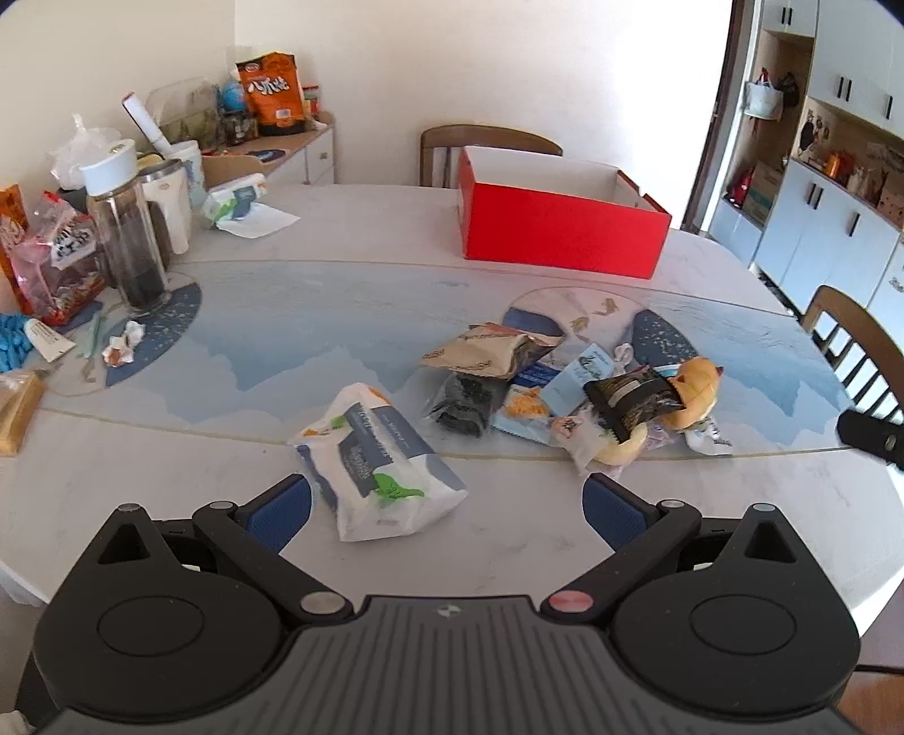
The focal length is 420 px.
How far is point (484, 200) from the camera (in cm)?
48.4
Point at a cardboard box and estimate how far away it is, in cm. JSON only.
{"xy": [767, 180], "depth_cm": 196.3}
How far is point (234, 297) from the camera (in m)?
0.45
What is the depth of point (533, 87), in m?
1.09
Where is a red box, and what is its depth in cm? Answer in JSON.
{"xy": [525, 207], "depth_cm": 48.8}
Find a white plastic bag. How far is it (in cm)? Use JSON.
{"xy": [384, 480], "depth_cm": 24.6}
